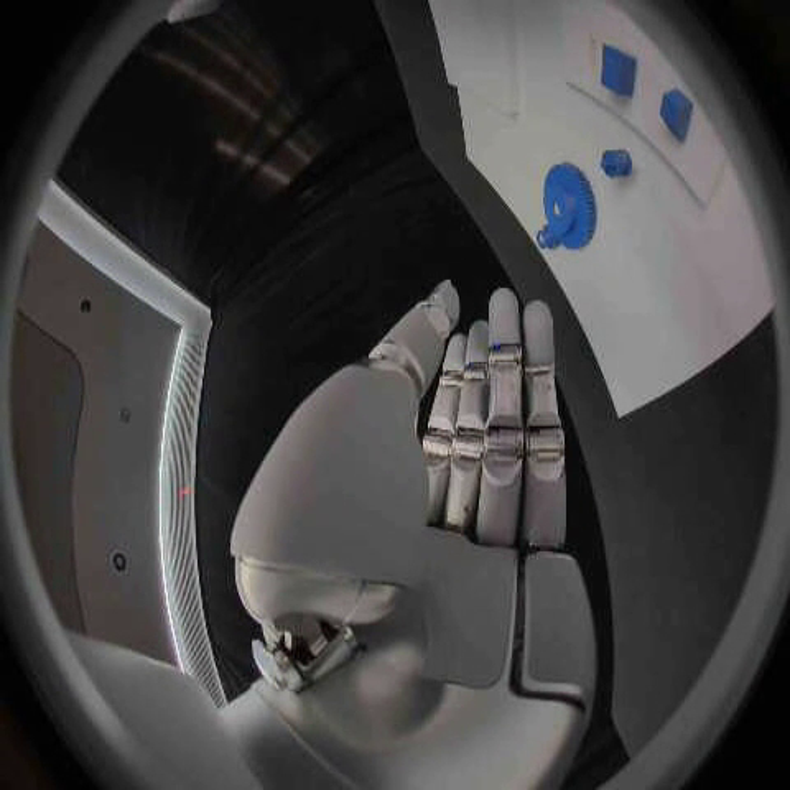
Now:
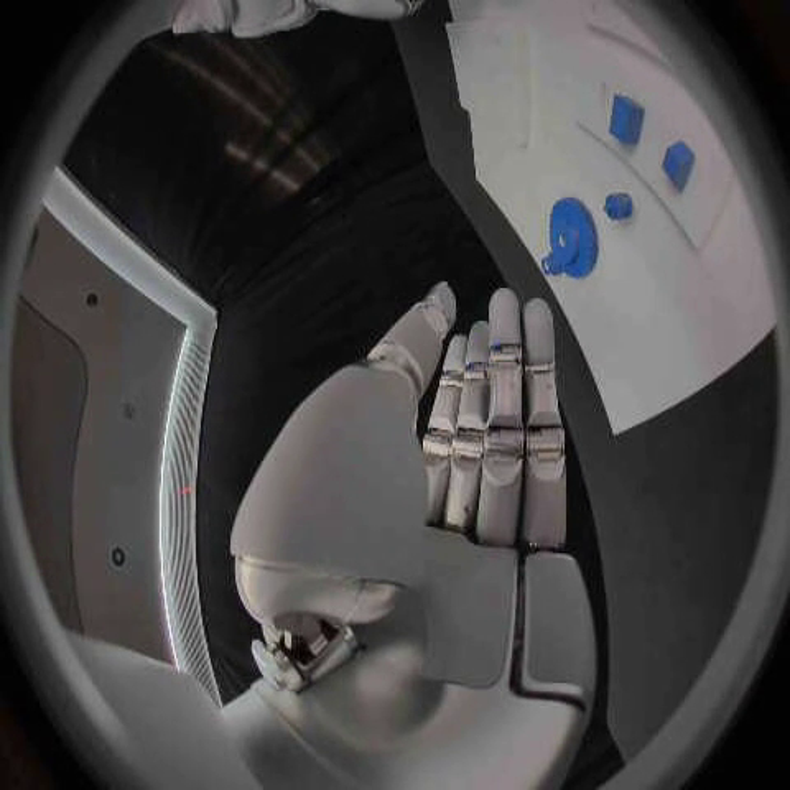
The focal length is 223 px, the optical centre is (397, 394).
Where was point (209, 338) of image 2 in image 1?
[204, 337]
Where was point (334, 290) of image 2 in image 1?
[328, 282]
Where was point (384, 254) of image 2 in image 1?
[377, 243]
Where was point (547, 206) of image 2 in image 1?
[540, 174]
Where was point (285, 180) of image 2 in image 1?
[276, 174]
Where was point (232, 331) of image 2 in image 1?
[227, 329]
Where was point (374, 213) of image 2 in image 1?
[366, 202]
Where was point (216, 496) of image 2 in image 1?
[216, 496]
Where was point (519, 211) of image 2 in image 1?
[511, 185]
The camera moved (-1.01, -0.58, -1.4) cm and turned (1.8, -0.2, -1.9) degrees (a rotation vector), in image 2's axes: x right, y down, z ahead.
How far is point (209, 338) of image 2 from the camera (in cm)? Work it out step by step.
Match in image 1: (204, 337)
Lens distortion: too large to triangulate
Depth ~ 127.2 cm
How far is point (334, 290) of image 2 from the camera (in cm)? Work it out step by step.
Match in image 1: (328, 282)
Lens distortion: too large to triangulate
Depth ~ 109.0 cm
